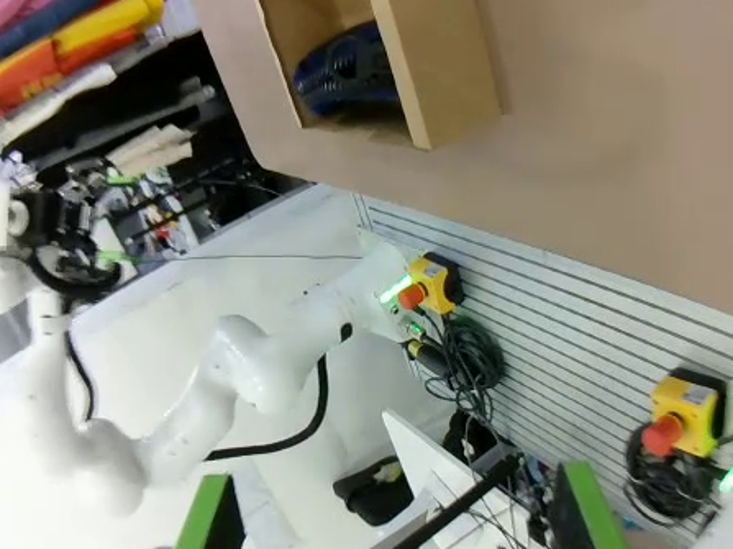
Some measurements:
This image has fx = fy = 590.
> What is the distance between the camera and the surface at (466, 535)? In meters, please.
1.338 meters
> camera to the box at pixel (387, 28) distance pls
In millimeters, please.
428 millimeters
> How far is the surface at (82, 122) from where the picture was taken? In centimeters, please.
185.2 centimeters
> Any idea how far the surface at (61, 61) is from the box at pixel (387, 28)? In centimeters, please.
168.4 centimeters
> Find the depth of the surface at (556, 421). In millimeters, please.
947 millimeters
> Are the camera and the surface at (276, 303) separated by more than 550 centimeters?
Nope
